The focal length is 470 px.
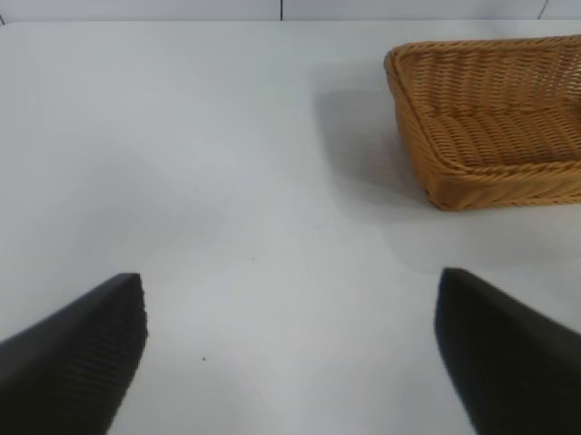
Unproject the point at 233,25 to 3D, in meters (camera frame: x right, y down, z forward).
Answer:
(-0.085, -0.248, 0.664)

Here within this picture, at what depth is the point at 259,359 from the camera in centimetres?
36.9

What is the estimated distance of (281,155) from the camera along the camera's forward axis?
0.506 metres

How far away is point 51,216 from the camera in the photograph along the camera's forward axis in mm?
440

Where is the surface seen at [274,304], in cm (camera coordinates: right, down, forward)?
(-1.7, 8.3, 39.6)

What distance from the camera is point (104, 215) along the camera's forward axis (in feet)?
1.453

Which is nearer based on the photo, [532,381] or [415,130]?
[532,381]

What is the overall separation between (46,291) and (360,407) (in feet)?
0.876

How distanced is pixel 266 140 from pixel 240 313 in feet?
0.671

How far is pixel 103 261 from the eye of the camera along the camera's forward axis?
1.355 ft

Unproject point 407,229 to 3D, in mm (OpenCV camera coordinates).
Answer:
(105, 24, 449)

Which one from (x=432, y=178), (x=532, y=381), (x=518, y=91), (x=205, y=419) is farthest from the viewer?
(x=518, y=91)

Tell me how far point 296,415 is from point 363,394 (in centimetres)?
5.2

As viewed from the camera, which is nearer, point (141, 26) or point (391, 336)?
point (391, 336)

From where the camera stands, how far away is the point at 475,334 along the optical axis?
0.104 metres

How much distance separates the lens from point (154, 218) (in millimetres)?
443

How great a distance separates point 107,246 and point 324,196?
0.673 ft

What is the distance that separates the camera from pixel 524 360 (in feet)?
0.279

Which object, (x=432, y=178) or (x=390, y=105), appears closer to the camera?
(x=432, y=178)

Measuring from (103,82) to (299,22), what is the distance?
0.922ft

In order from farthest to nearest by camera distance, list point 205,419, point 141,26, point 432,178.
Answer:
point 141,26 > point 432,178 > point 205,419

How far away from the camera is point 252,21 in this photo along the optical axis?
676 mm

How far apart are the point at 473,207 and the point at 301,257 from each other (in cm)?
17.3
